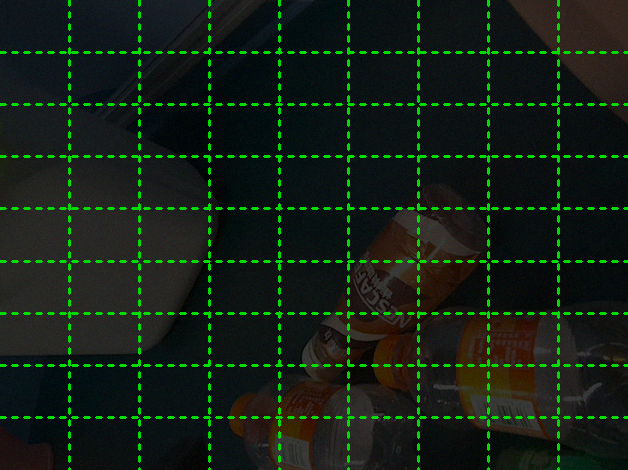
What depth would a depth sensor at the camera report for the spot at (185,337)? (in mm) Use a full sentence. The z-distance from the camera to the spot at (185,337) is 539 millimeters.
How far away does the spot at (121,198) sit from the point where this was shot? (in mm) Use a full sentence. By my estimate, the spot at (121,198) is 450 millimeters from the camera.
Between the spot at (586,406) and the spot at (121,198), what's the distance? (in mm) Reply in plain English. Straight-line distance, the spot at (586,406) to the spot at (121,198): 410 millimeters.
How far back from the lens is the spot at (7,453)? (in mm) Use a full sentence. The estimated depth of the spot at (7,453) from the camera is 677 millimeters.
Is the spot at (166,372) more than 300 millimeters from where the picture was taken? Yes
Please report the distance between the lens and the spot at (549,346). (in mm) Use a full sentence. The picture puts the spot at (549,346) at a depth of 184 millimeters.
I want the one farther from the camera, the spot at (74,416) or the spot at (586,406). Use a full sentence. In terms of distance to the camera, between the spot at (74,416) and the spot at (586,406) the larger belongs to the spot at (74,416).
